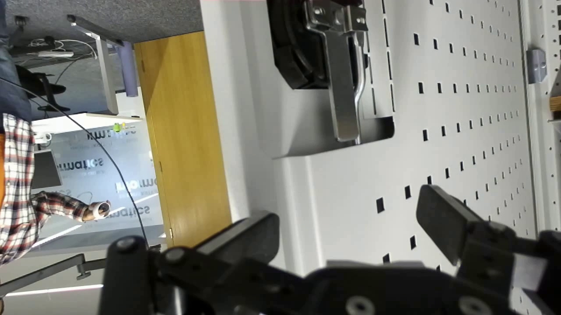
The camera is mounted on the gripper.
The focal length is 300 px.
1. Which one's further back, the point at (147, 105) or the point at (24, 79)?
the point at (147, 105)
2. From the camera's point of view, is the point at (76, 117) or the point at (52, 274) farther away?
the point at (76, 117)
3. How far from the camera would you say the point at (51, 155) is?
9.9 feet
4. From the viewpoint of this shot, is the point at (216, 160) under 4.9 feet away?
no
